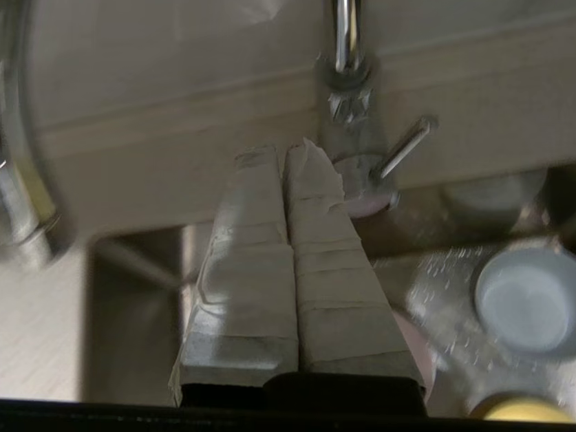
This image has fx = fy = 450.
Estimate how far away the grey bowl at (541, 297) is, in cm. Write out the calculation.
Real size ≈ 12.0 cm
Edges: (535, 356), (548, 247)
Apparent size = √((548 - 535)² + (356 - 247)²) = 110 px
Distance = focal length · real size / apparent size = 450 · 12.0 / 110 = 49.1 cm
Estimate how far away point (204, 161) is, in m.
0.416
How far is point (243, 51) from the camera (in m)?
0.356
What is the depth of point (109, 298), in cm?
44.1
